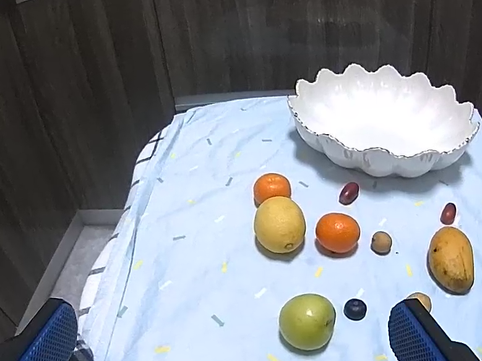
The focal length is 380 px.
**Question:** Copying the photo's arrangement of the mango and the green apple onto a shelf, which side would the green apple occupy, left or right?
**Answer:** left

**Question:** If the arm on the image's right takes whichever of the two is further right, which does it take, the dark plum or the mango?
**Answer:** the mango

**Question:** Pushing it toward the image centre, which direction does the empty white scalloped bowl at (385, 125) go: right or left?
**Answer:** left

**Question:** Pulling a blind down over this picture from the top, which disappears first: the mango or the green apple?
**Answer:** the mango

